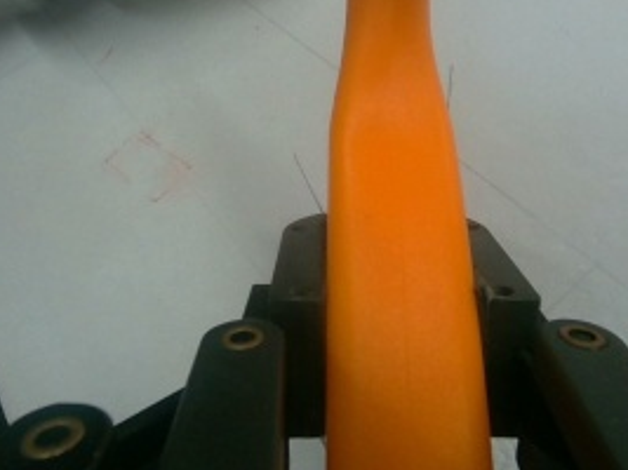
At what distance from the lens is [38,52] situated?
313 millimetres

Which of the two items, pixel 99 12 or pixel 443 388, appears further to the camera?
pixel 99 12

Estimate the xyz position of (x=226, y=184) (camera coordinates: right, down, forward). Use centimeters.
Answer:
(-3.9, -2.3, 23.0)

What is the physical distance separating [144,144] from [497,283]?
0.702 ft

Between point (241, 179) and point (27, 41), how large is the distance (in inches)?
7.73

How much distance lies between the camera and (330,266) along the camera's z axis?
0.082 metres

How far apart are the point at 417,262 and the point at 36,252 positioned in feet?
0.693

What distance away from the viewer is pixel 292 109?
0.244 metres

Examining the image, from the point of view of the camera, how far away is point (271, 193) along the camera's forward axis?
8.75 inches

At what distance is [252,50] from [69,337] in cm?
16.6

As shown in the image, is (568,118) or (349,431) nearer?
(349,431)

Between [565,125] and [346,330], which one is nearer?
[346,330]

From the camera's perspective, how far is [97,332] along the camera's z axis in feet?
0.681

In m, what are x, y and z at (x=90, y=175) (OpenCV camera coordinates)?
(-0.108, -0.029, 0.252)

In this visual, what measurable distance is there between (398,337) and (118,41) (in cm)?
29.0

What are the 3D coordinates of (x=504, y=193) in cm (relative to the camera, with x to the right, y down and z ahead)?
(7.5, -1.6, 19.7)

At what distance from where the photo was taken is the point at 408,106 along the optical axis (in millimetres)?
89

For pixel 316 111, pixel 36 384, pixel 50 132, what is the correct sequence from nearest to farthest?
1. pixel 36 384
2. pixel 316 111
3. pixel 50 132

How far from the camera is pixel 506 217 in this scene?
19.3 centimetres

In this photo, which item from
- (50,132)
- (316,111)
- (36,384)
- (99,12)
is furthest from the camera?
(99,12)

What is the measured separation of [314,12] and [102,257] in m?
0.168

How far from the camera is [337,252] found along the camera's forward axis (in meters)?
0.081

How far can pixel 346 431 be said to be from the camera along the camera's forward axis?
7.0 centimetres
